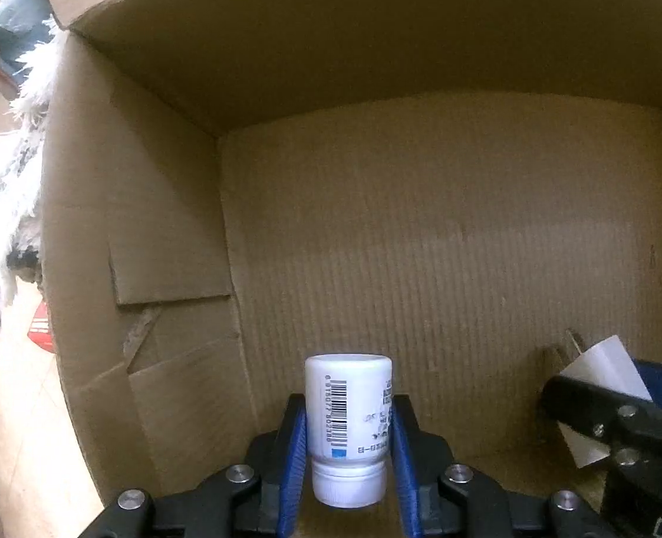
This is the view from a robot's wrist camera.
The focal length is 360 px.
Operator: In this picture, how far from the camera is the spot at (x=385, y=40), in cm? Tell me briefly.
Robot: Estimated at 10.8 cm.
Operator: What depth does the camera see the spot at (x=249, y=249) at, in cm? Tell me briefly.
Robot: About 16.2 cm from the camera.
Operator: Could you tell me how far apart the spot at (x=249, y=249) and the spot at (x=385, y=40) really are, in cm? Answer in a sentence.
Robot: I'd say 10.5 cm.
Operator: Can you tell how much farther the camera is from the spot at (x=545, y=267) than from the spot at (x=551, y=59), in cm? Tell me briefly.
Robot: Something like 3.2 cm.
